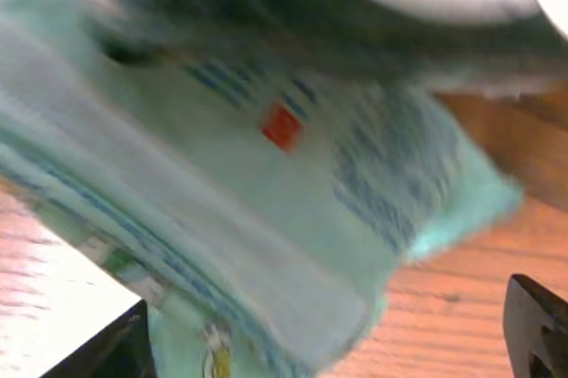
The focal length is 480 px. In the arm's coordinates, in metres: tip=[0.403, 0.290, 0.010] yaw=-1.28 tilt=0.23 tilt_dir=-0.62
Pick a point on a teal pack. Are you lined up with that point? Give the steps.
Teal pack: at (248, 184)
Where the gripper would land: (317, 297)
Gap right in the image ≈ -0.014 m
Gap up in the image ≈ 0.028 m
Image right, in the arm's axes = (cos(yaw), sin(yaw)) = (cos(-1.28), sin(-1.28)) = (0.287, -0.958)
Image up, in the arm's axes = (-sin(yaw), cos(yaw)) = (0.958, 0.287)
Move = gap right × image right + gap up × image up = -0.014 × (0.287, -0.958) + 0.028 × (0.958, 0.287) = (0.023, 0.021) m
Target = tip + move = (0.403, 0.290) + (0.023, 0.021) = (0.426, 0.311) m
Length of the move = √(0.023² + 0.021²) = 0.031 m
Lined up (within 0.02 m)? 0.031 ≥ 0.02, so no
